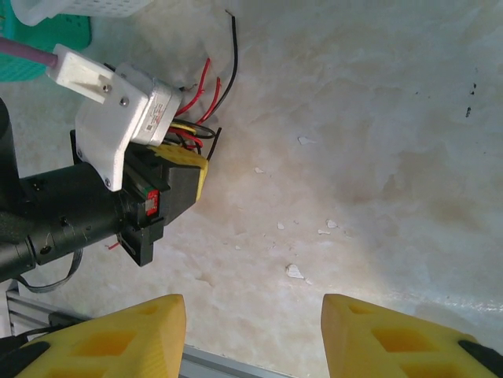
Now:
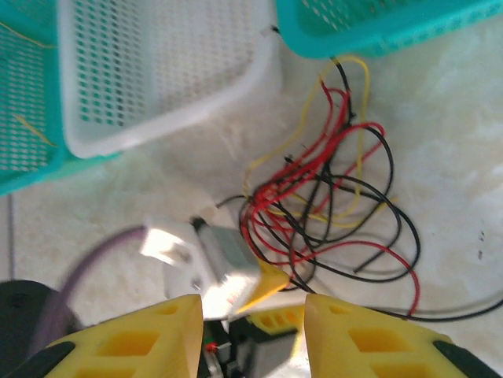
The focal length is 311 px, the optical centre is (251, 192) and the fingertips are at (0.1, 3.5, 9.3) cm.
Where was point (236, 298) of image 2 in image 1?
[161, 113]
